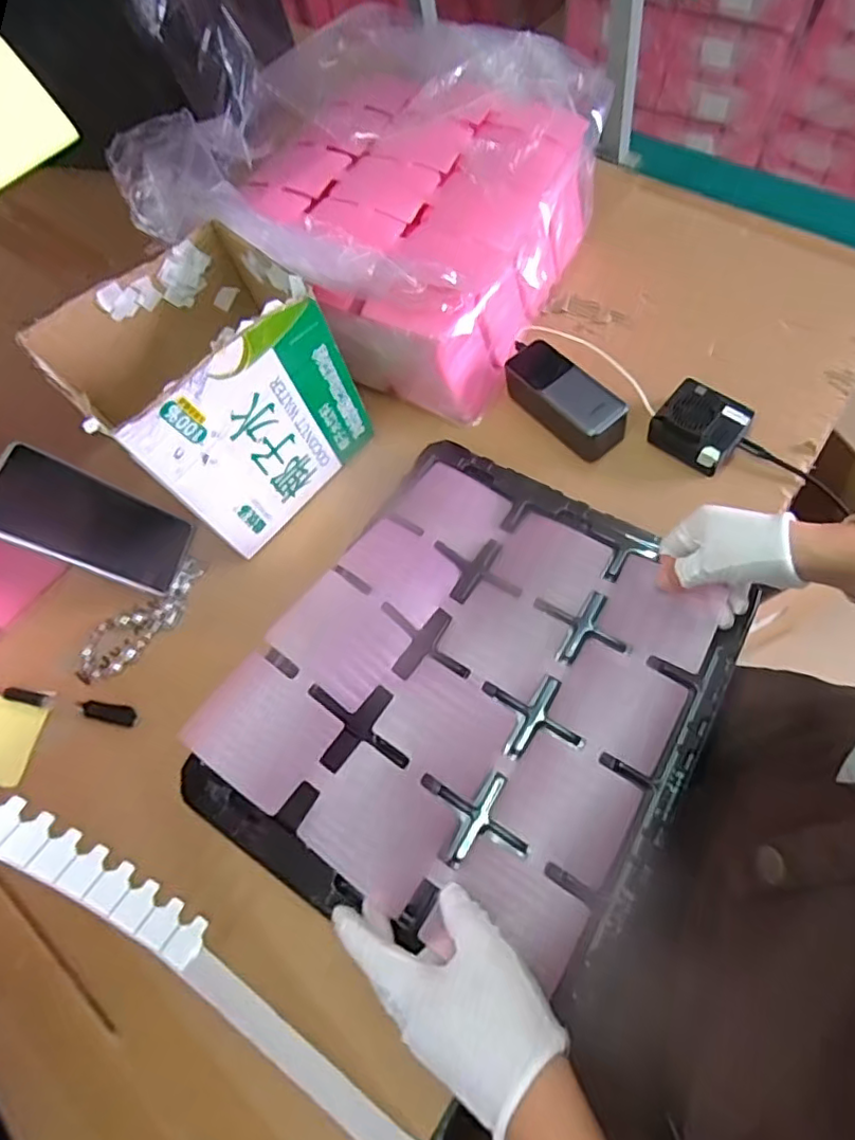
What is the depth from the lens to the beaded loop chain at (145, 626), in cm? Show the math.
Opposite edges: (75, 669), (202, 573)
True size across the view ≈ 14.2 cm
Size in pixels = √((202 - 75)² + (669 - 573)²) = 159 px
Focal length ≈ 620 px
Distance from the camera = focal length × true size / size in pixels = 620 × 14.2 / 159 = 55.4 cm
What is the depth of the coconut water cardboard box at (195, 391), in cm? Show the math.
Opposite edges: (98, 283), (316, 494)
True size across the view ≈ 27.1 cm
Size in pixels = √((316 - 98)² + (494 - 283)²) = 303 px
Distance from the camera = focal length × true size / size in pixels = 620 × 27.1 / 303 = 55.5 cm
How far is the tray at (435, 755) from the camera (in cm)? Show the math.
Opposite edges: (527, 475), (324, 914)
True size across the view ≈ 37.6 cm
Size in pixels = √((527 - 324)² + (914 - 475)²) = 484 px
Distance from the camera = focal length × true size / size in pixels = 620 × 37.6 / 484 = 48.2 cm
